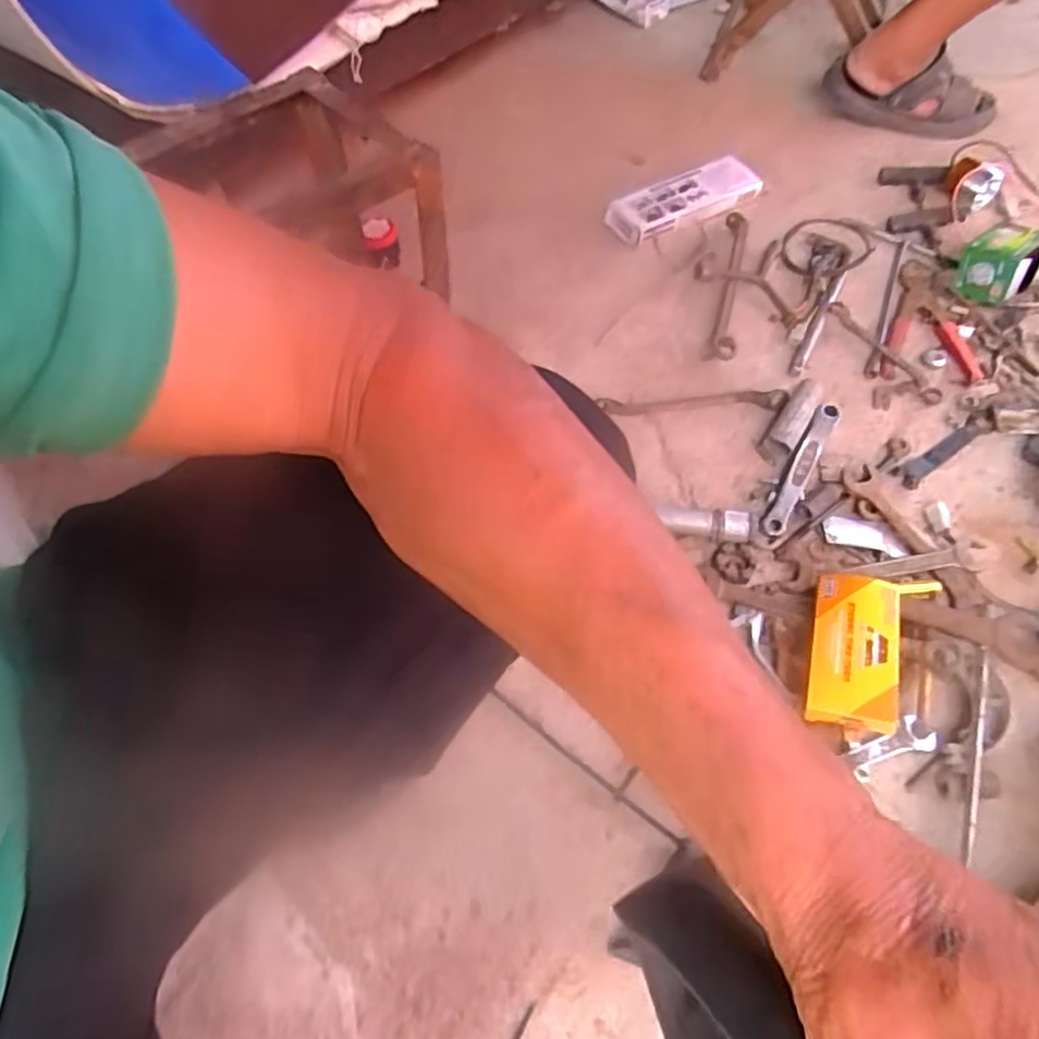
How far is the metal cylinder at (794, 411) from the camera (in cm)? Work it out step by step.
Edge pixels: (813, 379), (777, 444)
Actual span across the view ≈ 8.4 cm
Span in pixels = √((813 − 777)² + (444 − 379)²) = 74 px
Focal length ≈ 720 px
Distance = focal length × actual span ÷ span in pixels = 720 × 8.4 ÷ 74 = 81.7 cm
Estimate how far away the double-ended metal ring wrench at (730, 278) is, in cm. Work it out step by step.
Edge pixels: (741, 213), (718, 359)
Actual span across the view ≈ 19.3 cm
Span in pixels = √((741 − 718)² + (359 − 213)²) = 148 px
Distance = focal length × actual span ÷ span in pixels = 720 × 19.3 ÷ 148 = 93.9 cm
